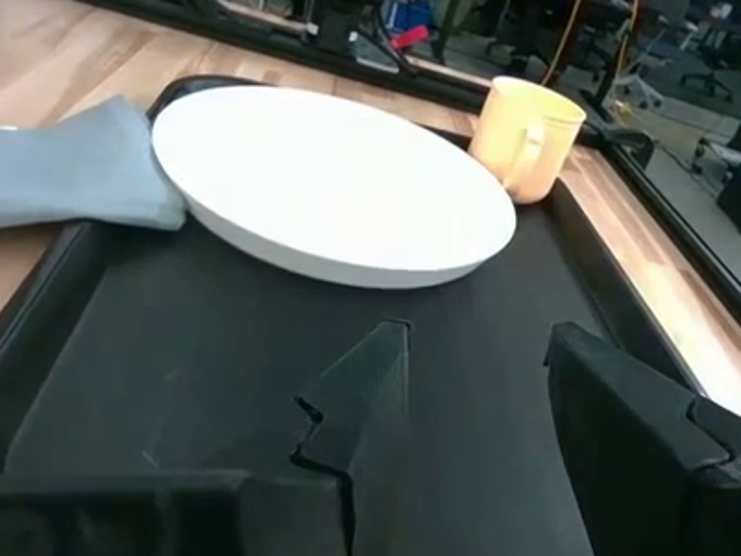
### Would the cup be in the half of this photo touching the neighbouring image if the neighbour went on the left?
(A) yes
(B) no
B

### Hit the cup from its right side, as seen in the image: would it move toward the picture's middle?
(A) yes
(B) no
A

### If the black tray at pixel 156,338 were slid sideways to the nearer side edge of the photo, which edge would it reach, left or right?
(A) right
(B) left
B

